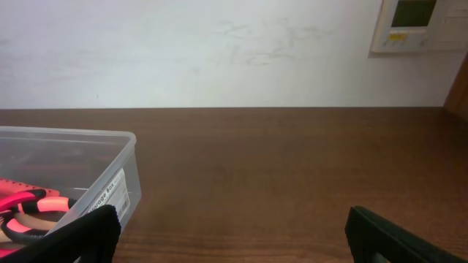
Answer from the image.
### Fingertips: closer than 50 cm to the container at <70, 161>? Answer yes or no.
yes

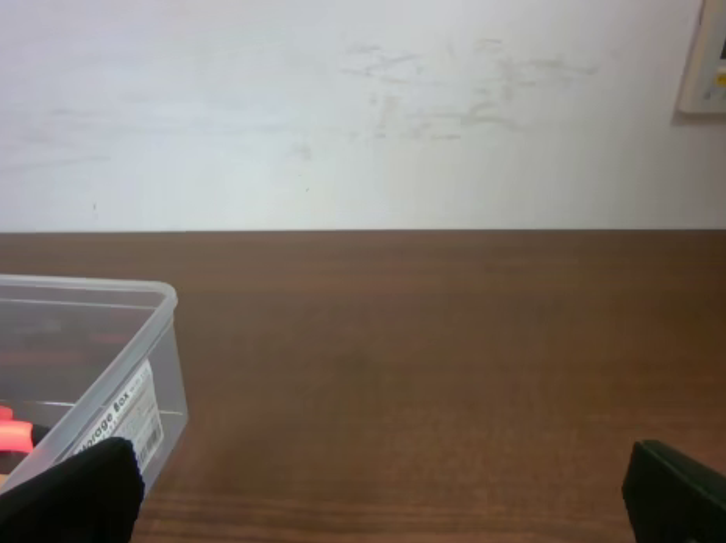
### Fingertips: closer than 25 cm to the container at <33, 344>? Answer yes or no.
no

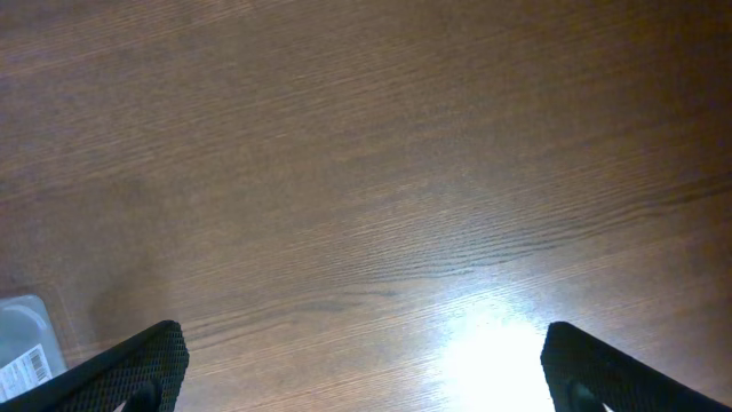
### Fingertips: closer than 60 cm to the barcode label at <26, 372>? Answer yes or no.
yes

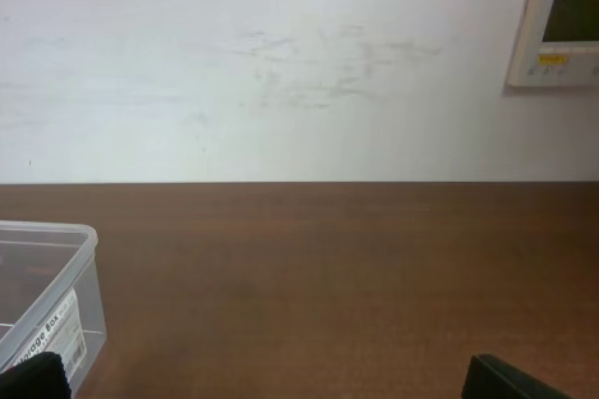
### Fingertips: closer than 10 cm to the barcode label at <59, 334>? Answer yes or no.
no

